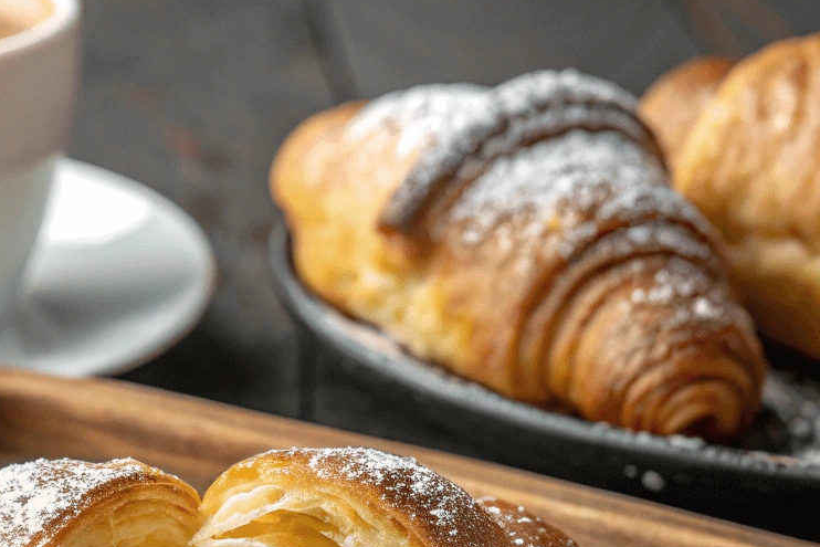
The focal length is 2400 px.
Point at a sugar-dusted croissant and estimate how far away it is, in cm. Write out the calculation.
Position in the image: (525, 251)
Edge pixels: (294, 132), (763, 372)
Size in the image = sqrt((763 - 294)^2 + (372 - 132)^2) = 527 px
Physical size: about 11.7 cm
Depth = focal length * physical size / size in the image = 2400 * 11.7 / 527 = 53.3 cm
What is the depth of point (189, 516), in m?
0.408
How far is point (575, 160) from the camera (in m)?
0.536
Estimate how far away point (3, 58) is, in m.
0.539
